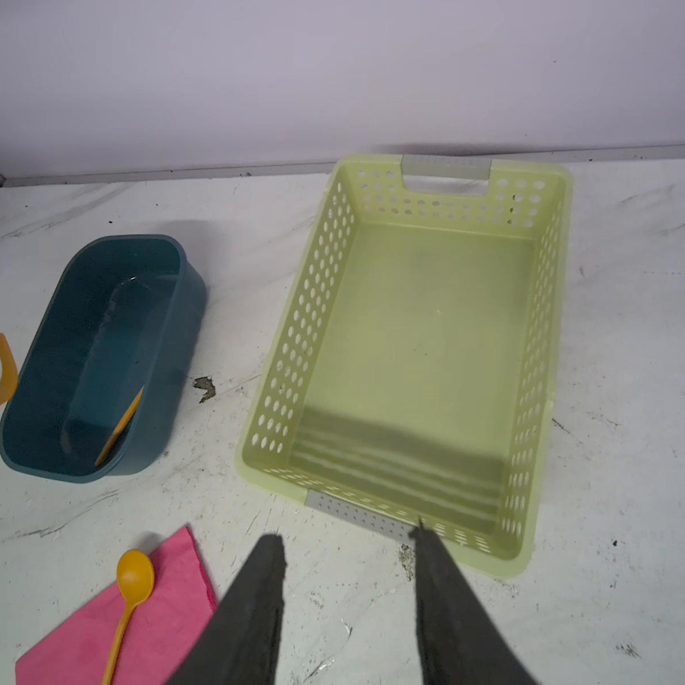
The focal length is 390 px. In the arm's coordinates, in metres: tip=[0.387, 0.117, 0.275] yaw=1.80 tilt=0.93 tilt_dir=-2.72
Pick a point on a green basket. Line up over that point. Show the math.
Green basket: pixel (334, 179)
Spot straight below the gripper: (417, 533)
Error right in the picture ≈ -0.046 m
Error up in the picture ≈ 0.286 m
Picture right, in the arm's axes = (cos(yaw), sin(yaw)) = (cos(1.80), sin(1.80)) = (-0.227, 0.974)
Picture up, in the arm's axes = (-sin(yaw), cos(yaw)) = (-0.974, -0.227)
Move = error right × picture right + error up × picture up = -0.046 × (-0.227, 0.974) + 0.286 × (-0.974, -0.227) = (-0.268, -0.110) m
New position = tip + move = (0.387, 0.117) + (-0.268, -0.110) = (0.119, 0.007) m
Distance to move = √((-0.268)² + (-0.110)²) = 0.290 m
Lined up to begin with (within 0.02 m)? 0.290 ≥ 0.02, so no
